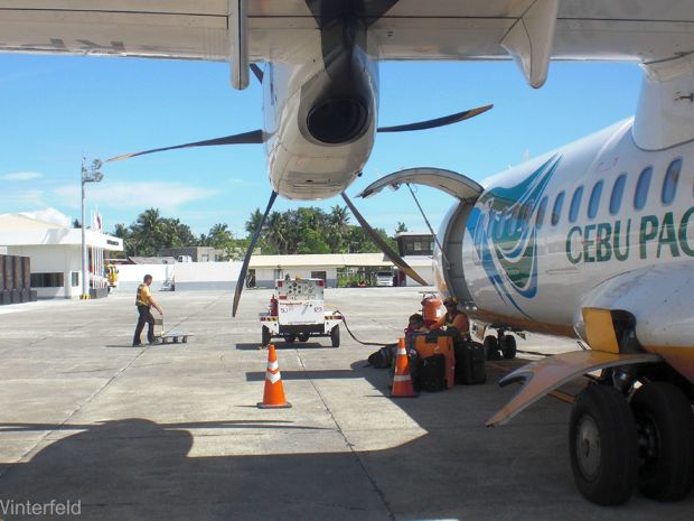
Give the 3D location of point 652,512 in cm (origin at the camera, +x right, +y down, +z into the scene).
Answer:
(220, 182, 536)

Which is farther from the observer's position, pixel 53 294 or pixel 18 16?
pixel 53 294

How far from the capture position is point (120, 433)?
8.26 meters

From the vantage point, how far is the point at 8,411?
9.59 metres

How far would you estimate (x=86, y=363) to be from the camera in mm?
14882

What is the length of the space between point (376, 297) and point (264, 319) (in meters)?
29.7

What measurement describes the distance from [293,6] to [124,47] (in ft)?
5.04

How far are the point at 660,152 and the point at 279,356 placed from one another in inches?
409

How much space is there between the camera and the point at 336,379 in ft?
39.8

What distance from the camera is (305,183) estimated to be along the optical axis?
22.1ft

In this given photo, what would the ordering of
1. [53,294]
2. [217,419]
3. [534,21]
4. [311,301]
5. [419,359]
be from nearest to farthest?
[534,21], [217,419], [419,359], [311,301], [53,294]

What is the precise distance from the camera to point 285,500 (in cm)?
582

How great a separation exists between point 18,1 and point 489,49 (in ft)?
11.7

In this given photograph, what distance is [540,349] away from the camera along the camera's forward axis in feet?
54.2

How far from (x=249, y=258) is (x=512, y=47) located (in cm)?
500

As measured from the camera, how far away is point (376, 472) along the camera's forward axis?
21.6ft

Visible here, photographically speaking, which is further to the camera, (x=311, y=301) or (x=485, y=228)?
(x=311, y=301)

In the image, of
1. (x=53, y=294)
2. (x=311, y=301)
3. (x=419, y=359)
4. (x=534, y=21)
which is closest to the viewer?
(x=534, y=21)

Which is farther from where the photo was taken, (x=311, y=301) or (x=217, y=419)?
(x=311, y=301)

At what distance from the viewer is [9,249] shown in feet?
172

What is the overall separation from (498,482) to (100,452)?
394 centimetres

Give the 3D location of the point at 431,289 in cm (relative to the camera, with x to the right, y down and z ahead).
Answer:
(766, 264, 6698)

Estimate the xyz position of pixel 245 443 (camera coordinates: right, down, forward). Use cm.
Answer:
(-106, 191, 770)
